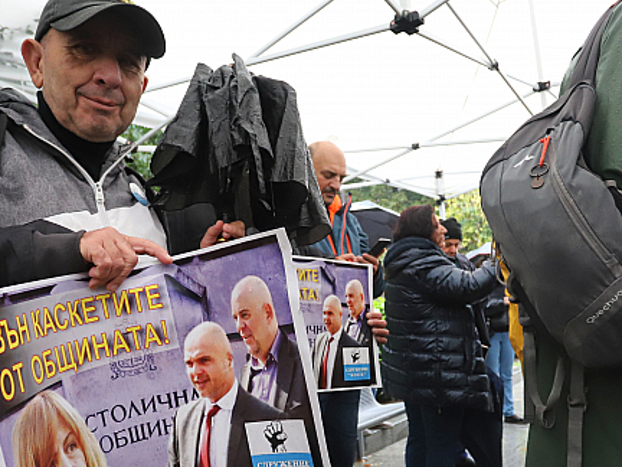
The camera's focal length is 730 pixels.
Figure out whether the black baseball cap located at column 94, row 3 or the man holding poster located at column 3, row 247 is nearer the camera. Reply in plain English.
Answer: Of the two, the man holding poster located at column 3, row 247 and the black baseball cap located at column 94, row 3, the one nearest the camera is the man holding poster.
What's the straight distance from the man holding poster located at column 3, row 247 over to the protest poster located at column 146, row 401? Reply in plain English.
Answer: The estimated distance from the protest poster located at column 146, row 401 to the man holding poster located at column 3, row 247 is 34 centimeters.
